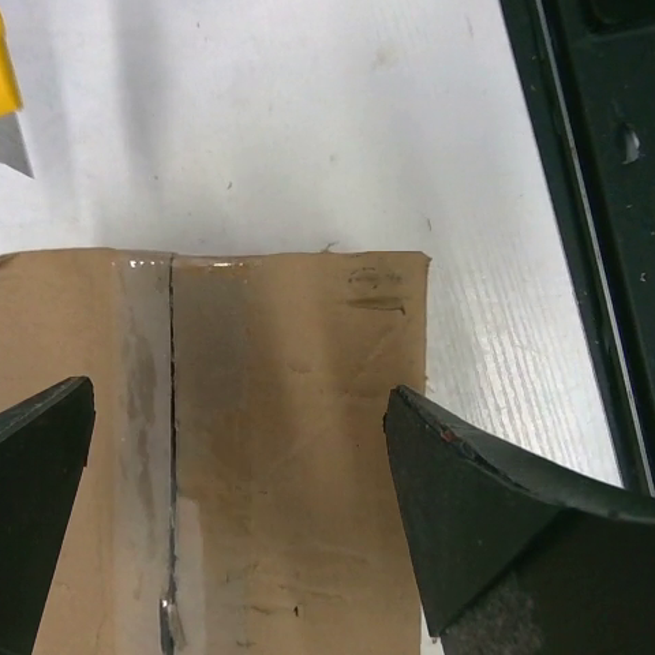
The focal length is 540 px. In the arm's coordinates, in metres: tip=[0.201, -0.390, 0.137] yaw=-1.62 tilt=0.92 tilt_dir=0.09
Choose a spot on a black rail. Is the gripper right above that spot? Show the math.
Black rail: at (627, 205)
Going straight down, the gripper lands at: (250, 390)
Error right in the picture ≈ 0.154 m
Error up in the picture ≈ 0.081 m
Picture right, in the arm's axes = (cos(yaw), sin(yaw)) = (cos(-1.62), sin(-1.62)) = (-0.049, -0.999)
Picture up, in the arm's axes = (-sin(yaw), cos(yaw)) = (0.999, -0.049)
Move = error right × picture right + error up × picture up = 0.154 × (-0.049, -0.999) + 0.081 × (0.999, -0.049) = (0.073, -0.158) m
Target = tip + move = (0.201, -0.390) + (0.073, -0.158) = (0.274, -0.548) m
Distance to move = √(0.073² + (-0.158)²) = 0.174 m
Lined up (within 0.02 m)? 0.174 ≥ 0.02, so no
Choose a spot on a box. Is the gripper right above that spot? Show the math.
Box: at (291, 452)
Going straight down, the gripper lands at: (250, 390)
Error right in the picture ≈ 0.013 m
Error up in the picture ≈ -0.019 m
Picture right, in the arm's axes = (cos(yaw), sin(yaw)) = (cos(-1.62), sin(-1.62)) = (-0.049, -0.999)
Picture up, in the arm's axes = (-sin(yaw), cos(yaw)) = (0.999, -0.049)
Move = error right × picture right + error up × picture up = 0.013 × (-0.049, -0.999) + (-0.019) × (0.999, -0.049) = (-0.020, -0.012) m
Target = tip + move = (0.201, -0.390) + (-0.020, -0.012) = (0.181, -0.402) m
Distance to move = √((-0.020)² + (-0.012)²) = 0.023 m
Lined up (within 0.02 m)? 0.023 ≥ 0.02, so no
